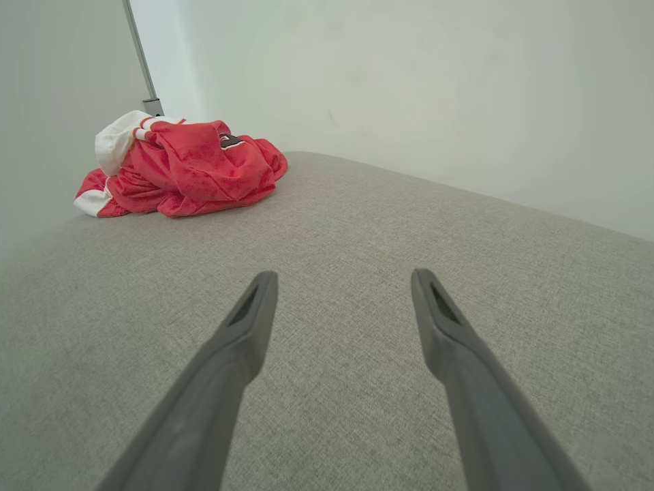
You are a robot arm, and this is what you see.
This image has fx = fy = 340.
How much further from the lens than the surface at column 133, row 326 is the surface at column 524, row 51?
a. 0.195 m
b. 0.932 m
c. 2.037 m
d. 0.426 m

a

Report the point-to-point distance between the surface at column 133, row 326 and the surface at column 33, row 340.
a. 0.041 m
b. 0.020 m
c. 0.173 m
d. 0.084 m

d

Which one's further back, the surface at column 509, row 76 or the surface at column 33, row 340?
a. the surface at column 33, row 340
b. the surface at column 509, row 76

b

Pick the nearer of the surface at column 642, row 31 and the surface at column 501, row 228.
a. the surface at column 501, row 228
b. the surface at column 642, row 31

a

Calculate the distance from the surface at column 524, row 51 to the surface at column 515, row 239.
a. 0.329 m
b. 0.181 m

a

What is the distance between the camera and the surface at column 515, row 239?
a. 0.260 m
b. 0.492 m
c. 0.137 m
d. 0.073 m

a

